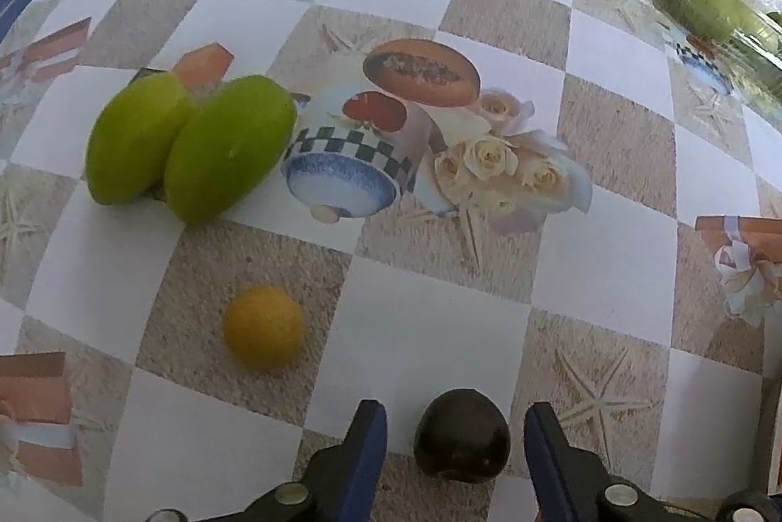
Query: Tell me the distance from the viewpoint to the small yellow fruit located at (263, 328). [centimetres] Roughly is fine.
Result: 12 centimeters
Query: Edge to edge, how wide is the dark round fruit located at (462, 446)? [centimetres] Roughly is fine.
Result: 3 centimeters
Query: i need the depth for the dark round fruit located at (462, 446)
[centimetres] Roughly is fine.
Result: 12 centimeters
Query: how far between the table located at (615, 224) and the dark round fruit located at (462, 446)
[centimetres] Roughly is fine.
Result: 11 centimeters
